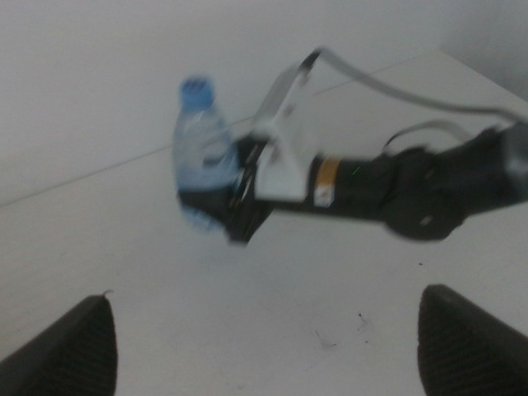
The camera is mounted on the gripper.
How far forward until the jaws are level with the bottle located at (202, 131)? Tell me briefly. -> Roughly 35.5 centimetres.
How far should the hand move laterally to line up with the bottle located at (202, 131)? Tell me briefly. -> About 4.9 centimetres left, I think.
